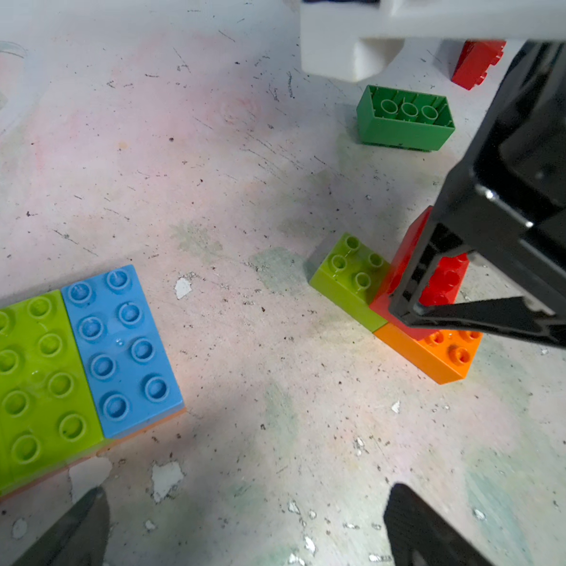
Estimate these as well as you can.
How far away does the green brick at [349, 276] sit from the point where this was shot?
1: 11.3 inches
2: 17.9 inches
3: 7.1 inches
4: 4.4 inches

3

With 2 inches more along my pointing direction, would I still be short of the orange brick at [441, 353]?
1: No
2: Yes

2

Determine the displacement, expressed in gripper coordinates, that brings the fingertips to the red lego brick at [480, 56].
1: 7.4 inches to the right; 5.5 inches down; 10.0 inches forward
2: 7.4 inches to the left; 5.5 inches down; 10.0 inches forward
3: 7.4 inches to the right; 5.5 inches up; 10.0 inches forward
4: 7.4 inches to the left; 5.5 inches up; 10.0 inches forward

3

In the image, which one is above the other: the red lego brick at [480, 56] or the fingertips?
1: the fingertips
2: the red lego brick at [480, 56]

2

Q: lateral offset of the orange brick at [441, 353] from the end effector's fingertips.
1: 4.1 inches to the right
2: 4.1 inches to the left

1

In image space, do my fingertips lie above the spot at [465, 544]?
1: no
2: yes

2

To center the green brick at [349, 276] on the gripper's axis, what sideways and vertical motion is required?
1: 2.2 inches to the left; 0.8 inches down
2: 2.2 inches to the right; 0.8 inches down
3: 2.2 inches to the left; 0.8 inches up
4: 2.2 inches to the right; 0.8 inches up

4

